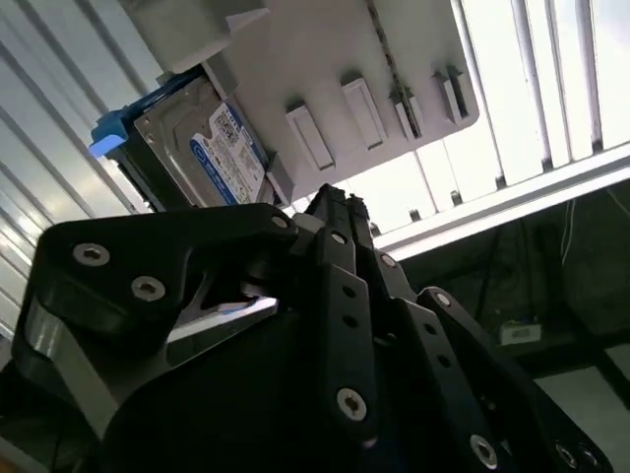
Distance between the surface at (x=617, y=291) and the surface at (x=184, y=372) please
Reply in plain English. Approximately 177.1 centimeters.
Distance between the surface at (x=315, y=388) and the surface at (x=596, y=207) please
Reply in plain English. Approximately 149.5 centimeters.
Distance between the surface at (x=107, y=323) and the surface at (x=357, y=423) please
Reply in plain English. Approximately 4.4 centimeters.
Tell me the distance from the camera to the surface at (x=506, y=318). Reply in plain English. Roughly 149.3 centimeters from the viewpoint.
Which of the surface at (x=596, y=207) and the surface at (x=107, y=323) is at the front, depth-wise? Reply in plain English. The surface at (x=107, y=323) is nearer the lens.
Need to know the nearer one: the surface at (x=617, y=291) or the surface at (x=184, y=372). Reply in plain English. The nearer one is the surface at (x=184, y=372).
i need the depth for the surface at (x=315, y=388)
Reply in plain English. 6.4 centimeters, roughly.
